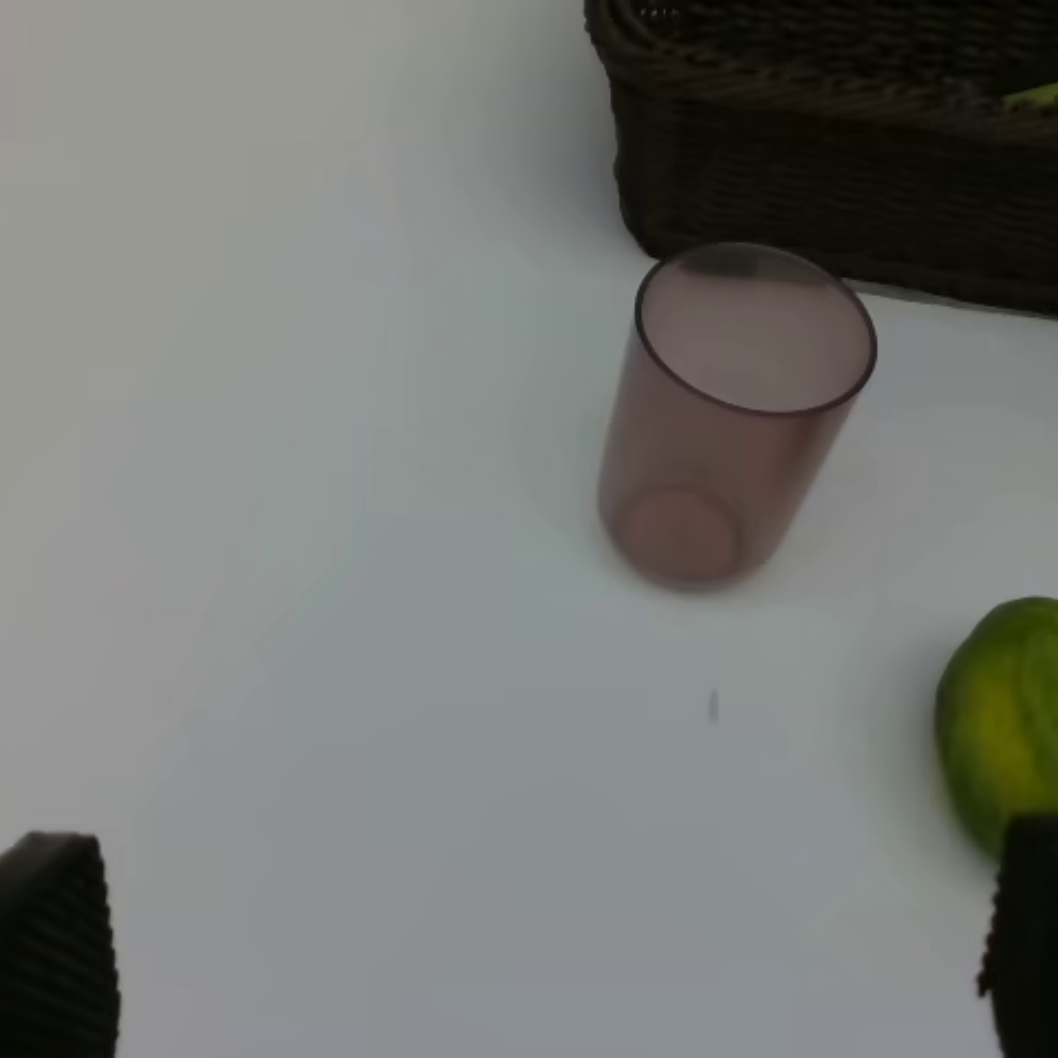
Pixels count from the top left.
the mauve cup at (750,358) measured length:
107 mm
